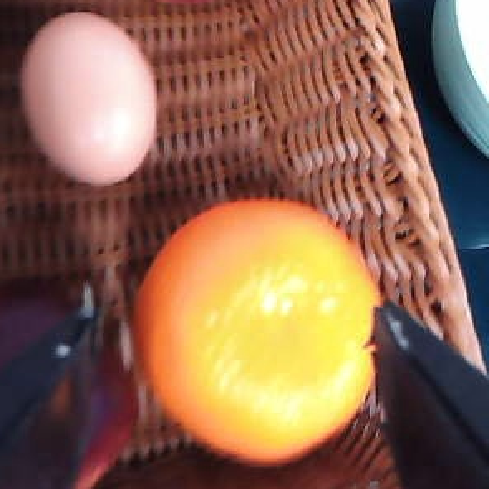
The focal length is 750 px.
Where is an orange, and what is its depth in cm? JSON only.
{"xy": [259, 297], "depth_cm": 21.7}
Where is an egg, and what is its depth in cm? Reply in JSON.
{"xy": [88, 96], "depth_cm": 24.0}
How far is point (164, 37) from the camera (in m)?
0.30
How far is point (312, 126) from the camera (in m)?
0.28
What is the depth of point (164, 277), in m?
0.23
